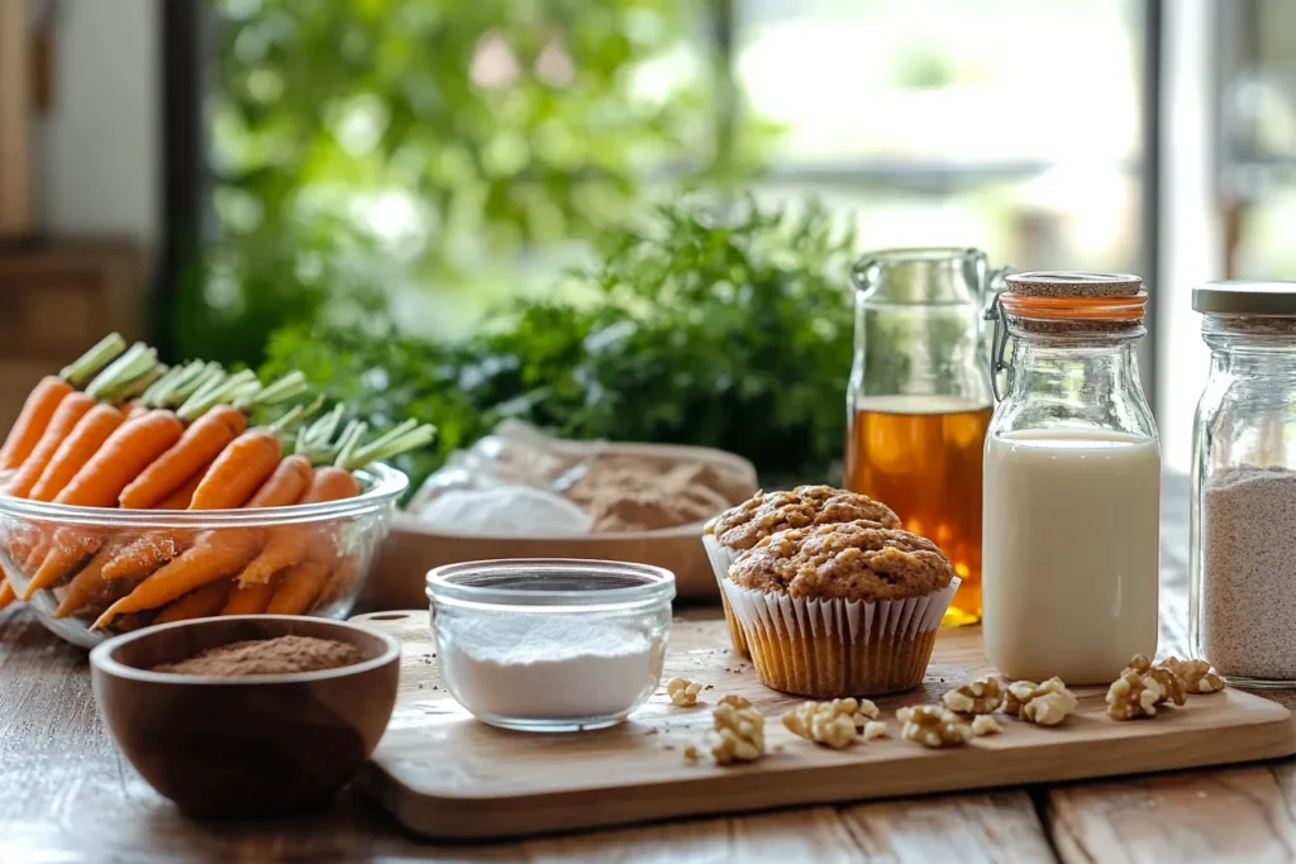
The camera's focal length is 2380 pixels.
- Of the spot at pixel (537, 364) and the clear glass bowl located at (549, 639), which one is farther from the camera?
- the spot at pixel (537, 364)
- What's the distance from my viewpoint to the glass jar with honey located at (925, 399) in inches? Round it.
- 38 in
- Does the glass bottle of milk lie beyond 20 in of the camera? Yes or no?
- yes
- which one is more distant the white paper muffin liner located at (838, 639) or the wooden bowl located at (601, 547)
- the wooden bowl
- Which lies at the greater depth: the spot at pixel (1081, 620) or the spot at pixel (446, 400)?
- the spot at pixel (446, 400)
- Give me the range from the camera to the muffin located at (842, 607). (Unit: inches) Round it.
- 33 in
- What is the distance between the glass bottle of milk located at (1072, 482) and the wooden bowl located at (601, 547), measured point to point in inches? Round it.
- 9 in
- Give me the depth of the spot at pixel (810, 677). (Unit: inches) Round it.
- 33 in
